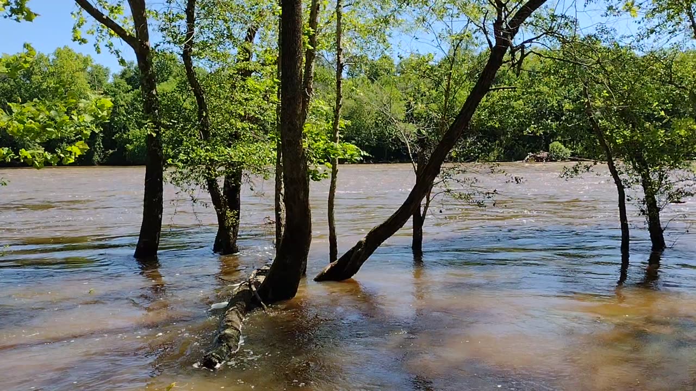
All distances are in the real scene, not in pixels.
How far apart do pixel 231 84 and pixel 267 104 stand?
88cm

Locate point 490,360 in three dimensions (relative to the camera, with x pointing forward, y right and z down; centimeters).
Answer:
(736, 170, 198)

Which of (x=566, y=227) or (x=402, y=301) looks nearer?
(x=402, y=301)

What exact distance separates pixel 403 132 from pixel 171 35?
565cm

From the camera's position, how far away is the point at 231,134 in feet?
44.7

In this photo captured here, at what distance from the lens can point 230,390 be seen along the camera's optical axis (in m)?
6.28

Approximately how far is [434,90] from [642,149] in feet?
15.8

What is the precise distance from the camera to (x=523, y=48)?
9758 millimetres

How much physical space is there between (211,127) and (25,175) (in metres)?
45.0

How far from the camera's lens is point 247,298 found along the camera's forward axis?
9.65 metres

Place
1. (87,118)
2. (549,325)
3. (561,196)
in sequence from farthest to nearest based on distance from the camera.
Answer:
(561,196) > (549,325) > (87,118)

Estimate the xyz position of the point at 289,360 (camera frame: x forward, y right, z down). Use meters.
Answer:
(7.33, -0.70, 1.97)

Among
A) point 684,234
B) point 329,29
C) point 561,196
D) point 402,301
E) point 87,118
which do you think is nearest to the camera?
point 87,118

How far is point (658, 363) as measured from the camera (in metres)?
7.18

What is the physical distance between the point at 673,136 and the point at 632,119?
5.84ft

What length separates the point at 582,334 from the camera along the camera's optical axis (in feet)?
27.7

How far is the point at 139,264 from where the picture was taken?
1449 cm

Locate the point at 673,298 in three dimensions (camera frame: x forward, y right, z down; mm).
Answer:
(10789, 5715, 1807)

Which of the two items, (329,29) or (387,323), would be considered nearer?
(387,323)

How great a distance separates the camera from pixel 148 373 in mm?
6840

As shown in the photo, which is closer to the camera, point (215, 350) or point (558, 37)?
point (215, 350)

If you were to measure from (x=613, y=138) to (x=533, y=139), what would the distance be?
499 cm

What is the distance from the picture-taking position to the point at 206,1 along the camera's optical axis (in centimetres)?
1266
